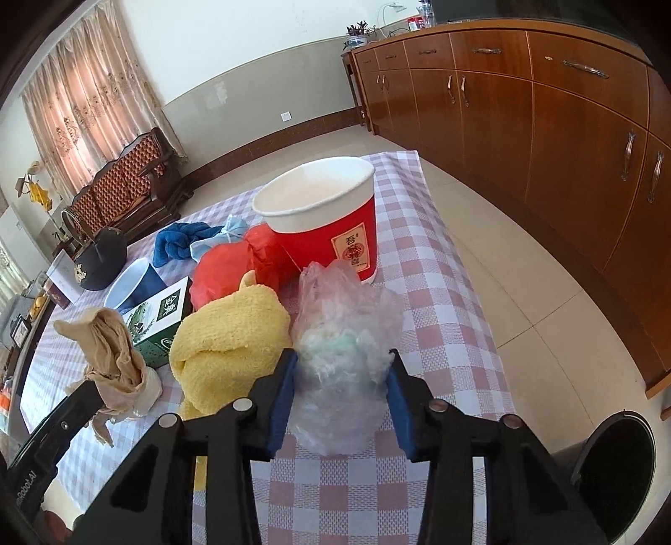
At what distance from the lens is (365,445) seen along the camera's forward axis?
111 mm

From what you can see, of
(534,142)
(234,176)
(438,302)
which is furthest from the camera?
(234,176)

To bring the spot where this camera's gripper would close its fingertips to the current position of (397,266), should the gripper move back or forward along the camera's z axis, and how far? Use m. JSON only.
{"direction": "forward", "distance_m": 0.058}

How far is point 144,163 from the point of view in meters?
1.685

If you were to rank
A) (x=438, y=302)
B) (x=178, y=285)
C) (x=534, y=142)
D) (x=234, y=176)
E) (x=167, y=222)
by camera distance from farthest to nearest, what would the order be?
(x=234, y=176) > (x=167, y=222) > (x=534, y=142) > (x=178, y=285) > (x=438, y=302)

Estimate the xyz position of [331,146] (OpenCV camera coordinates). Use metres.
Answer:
(-0.059, -1.156, 1.871)

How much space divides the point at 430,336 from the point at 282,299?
0.113 metres

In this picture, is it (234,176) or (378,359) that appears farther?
(234,176)

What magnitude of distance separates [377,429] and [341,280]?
0.255 ft

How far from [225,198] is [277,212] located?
6.149ft

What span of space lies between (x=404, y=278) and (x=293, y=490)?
0.496 ft

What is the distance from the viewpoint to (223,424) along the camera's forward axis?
0.212ft

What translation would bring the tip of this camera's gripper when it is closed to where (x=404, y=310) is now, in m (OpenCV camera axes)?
(0.041, -0.023, 0.031)

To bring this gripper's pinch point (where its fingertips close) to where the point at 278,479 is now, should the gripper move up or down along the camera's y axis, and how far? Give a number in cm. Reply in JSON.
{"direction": "down", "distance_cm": 6.7}

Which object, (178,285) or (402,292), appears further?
(178,285)

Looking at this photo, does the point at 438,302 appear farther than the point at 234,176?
No

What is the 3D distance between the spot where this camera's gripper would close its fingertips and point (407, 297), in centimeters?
6.5

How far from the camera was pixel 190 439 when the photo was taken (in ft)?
0.203

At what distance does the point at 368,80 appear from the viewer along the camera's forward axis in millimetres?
1388

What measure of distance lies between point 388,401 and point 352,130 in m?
2.496

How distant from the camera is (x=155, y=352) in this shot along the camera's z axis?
0.565 feet

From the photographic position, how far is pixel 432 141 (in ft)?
3.647

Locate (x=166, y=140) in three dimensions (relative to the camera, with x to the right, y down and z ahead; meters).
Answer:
(-1.628, -1.405, 1.729)

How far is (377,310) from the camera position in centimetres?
11.6

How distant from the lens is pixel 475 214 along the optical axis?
2.921 feet

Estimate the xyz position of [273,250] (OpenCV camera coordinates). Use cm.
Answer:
(-4.5, -2.7, 17.6)

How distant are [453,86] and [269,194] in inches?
41.98
